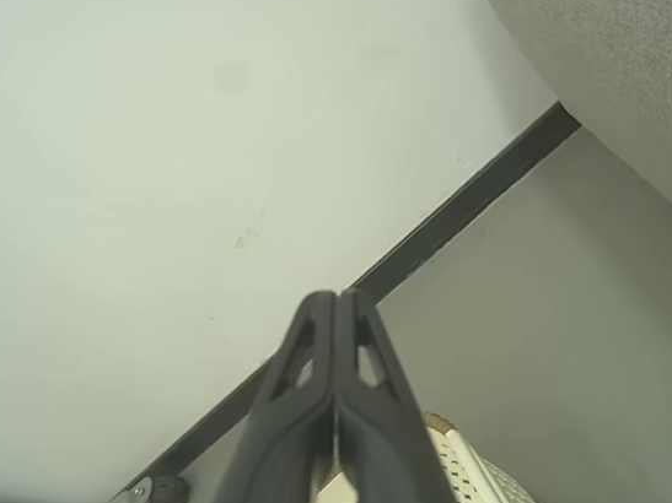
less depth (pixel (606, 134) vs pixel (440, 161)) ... Pixel (606, 134)
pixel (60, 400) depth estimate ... 85.7 centimetres
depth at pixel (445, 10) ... 60.6 centimetres
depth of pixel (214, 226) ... 72.3 centimetres
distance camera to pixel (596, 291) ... 58.9 centimetres
